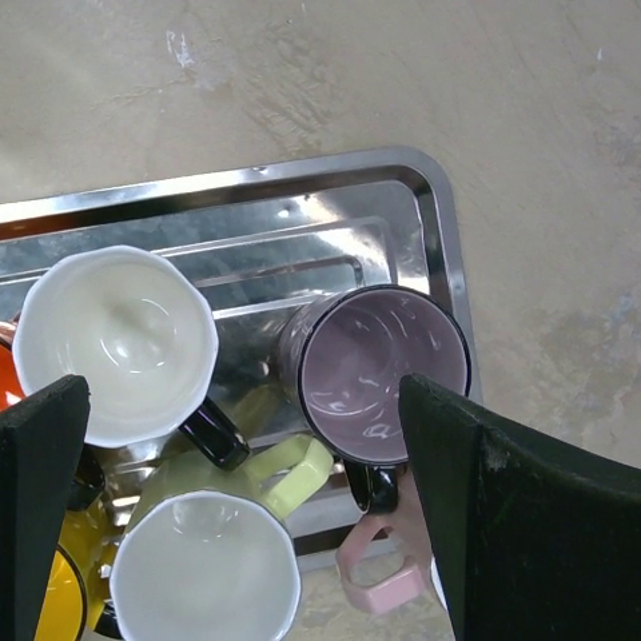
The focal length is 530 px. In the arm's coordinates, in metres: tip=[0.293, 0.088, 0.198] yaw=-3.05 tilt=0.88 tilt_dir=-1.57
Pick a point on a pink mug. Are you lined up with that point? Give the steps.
Pink mug: at (399, 588)
Where the gripper would land, going straight down: (214, 347)
Error right in the picture: about 0.082 m
Error up in the picture: about -0.111 m
Picture right, in the arm's axes = (cos(yaw), sin(yaw)) = (cos(-3.05), sin(-3.05)) = (-0.996, -0.091)
Picture up, in the arm's axes = (-sin(yaw), cos(yaw)) = (0.091, -0.996)
Move = error right * picture right + error up * picture up = 0.082 * (-0.996, -0.091) + (-0.111) * (0.091, -0.996) = (-0.092, 0.103) m
New position = tip + move = (0.293, 0.088) + (-0.092, 0.103) = (0.201, 0.191) m
Length of the move = sqrt((-0.092)^2 + 0.103^2) = 0.138 m
Lined up (within 0.02 m)? 0.138 >= 0.02, so no
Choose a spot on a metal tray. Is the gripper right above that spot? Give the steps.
Metal tray: at (269, 239)
Where the gripper would land, going straight down: (214, 347)
Error right in the picture: about 0.034 m
Error up in the picture: about 0.069 m
Picture right, in the arm's axes = (cos(yaw), sin(yaw)) = (cos(-3.05), sin(-3.05)) = (-0.996, -0.091)
Picture up, in the arm's axes = (-sin(yaw), cos(yaw)) = (0.091, -0.996)
Move = error right * picture right + error up * picture up = 0.034 * (-0.996, -0.091) + 0.069 * (0.091, -0.996) = (-0.028, -0.072) m
New position = tip + move = (0.293, 0.088) + (-0.028, -0.072) = (0.265, 0.016) m
Length of the move = sqrt((-0.028)^2 + (-0.072)^2) = 0.077 m
Lined up (within 0.02 m)? 0.077 >= 0.02, so no
